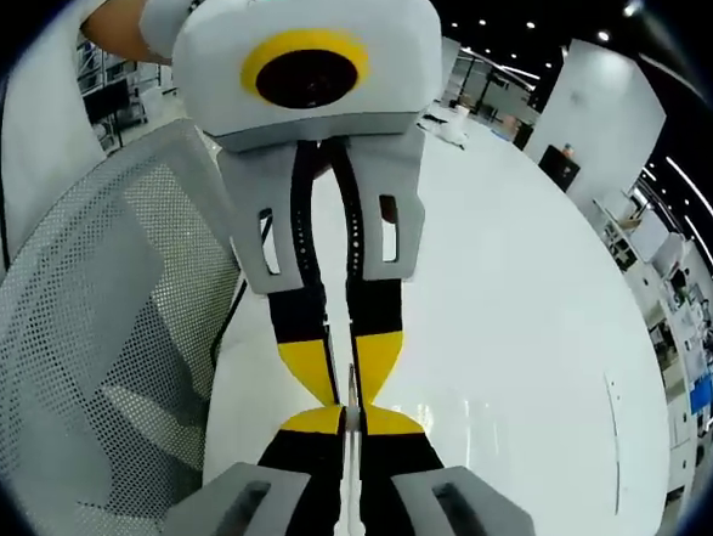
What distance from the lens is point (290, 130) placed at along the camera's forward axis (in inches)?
3.08

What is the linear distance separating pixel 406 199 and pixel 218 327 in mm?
218

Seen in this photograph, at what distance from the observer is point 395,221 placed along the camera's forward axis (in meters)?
0.104

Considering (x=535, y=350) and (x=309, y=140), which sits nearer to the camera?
(x=309, y=140)

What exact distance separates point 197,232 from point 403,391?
0.830ft

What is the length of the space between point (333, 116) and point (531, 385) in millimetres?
329

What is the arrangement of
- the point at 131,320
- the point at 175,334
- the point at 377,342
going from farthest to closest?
the point at 175,334 > the point at 131,320 > the point at 377,342

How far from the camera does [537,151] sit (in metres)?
2.138

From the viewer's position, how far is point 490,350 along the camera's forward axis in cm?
25.4

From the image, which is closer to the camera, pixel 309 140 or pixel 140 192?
pixel 309 140

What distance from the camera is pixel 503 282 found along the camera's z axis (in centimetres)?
33.6

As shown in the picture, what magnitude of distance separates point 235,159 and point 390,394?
20.6cm

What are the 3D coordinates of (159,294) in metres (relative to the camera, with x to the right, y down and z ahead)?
(-0.171, 0.021, 0.175)

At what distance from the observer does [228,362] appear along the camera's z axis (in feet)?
0.612

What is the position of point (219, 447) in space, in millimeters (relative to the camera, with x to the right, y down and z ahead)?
(-104, 136, 139)

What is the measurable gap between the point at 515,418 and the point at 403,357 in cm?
15.1

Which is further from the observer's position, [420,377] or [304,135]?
[420,377]

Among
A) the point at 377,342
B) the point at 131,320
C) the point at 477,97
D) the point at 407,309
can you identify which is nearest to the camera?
the point at 377,342

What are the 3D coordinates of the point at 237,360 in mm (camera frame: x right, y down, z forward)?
(-100, 77, 190)

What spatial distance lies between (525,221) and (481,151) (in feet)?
1.489

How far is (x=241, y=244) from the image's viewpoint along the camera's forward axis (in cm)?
10.0

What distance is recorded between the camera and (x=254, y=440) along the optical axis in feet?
0.497

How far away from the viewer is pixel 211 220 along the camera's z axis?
245 millimetres
